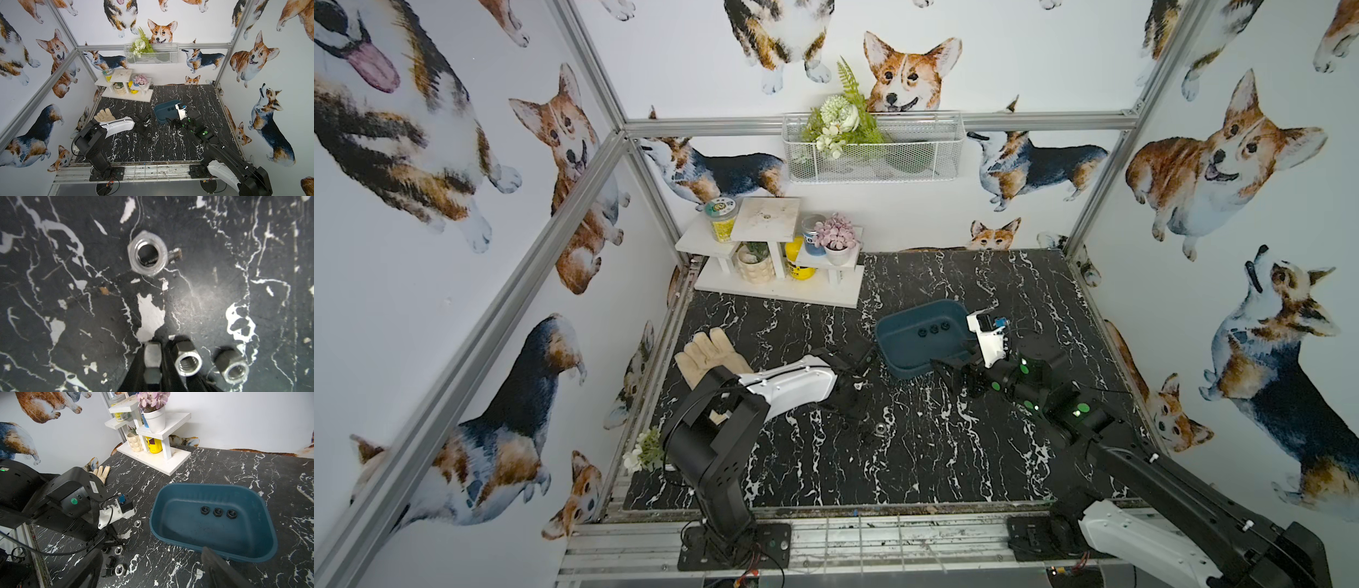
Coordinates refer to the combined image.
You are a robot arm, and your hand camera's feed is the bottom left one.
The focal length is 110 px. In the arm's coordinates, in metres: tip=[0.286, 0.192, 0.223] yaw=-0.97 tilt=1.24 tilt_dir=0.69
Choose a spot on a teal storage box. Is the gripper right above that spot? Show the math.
Teal storage box: at (186, 527)
Going straight down, the gripper lands at: (177, 584)
Error right in the image ~ 0.044 m
Error up in the image ~ 0.115 m
Image right, in the arm's axes = (cos(yaw), sin(yaw)) = (cos(-0.97), sin(-0.97)) = (0.565, -0.825)
Image up, in the arm's axes = (-sin(yaw), cos(yaw)) = (0.825, 0.565)
Move = error right * image right + error up * image up = 0.044 * (0.565, -0.825) + 0.115 * (0.825, 0.565) = (0.120, 0.029) m
Goal = tip + move = (0.286, 0.192) + (0.120, 0.029) = (0.406, 0.221) m
Length of the move = sqrt(0.120**2 + 0.029**2) = 0.123 m
Lined up (within 0.02 m)? 0.123 >= 0.02, so no
